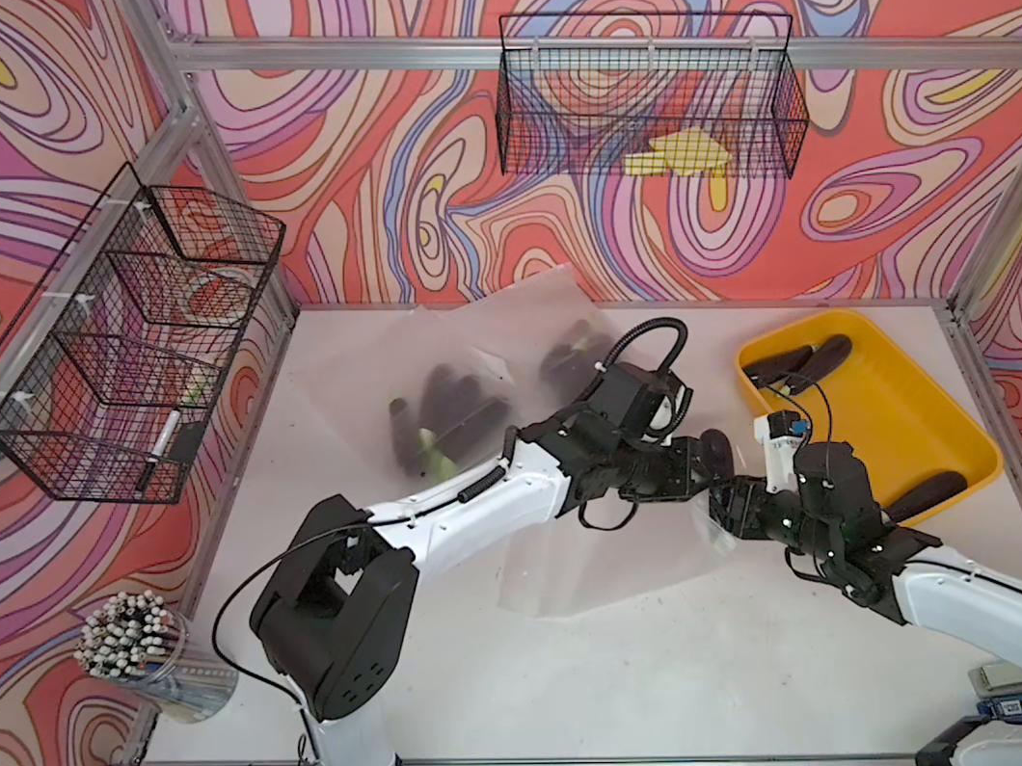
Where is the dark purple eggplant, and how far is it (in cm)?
(404, 442), 101.9 cm
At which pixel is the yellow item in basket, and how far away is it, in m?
(683, 152), 0.927 m
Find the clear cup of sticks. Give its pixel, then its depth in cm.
(139, 641), 69.3 cm
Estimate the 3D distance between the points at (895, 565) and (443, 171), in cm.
81.6
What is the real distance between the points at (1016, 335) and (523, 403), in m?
0.79
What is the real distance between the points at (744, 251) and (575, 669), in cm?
71.2
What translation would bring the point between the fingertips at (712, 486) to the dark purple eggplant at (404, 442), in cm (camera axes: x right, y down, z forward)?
-41.4, -3.4, 18.1
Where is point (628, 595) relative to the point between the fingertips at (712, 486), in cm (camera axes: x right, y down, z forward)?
-9.8, 15.0, 6.2
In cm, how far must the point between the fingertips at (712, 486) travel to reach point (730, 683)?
23.6
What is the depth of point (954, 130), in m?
1.02
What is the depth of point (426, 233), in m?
1.16
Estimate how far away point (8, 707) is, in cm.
67.1
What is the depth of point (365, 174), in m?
1.07
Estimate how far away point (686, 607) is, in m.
0.90
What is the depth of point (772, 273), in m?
1.21
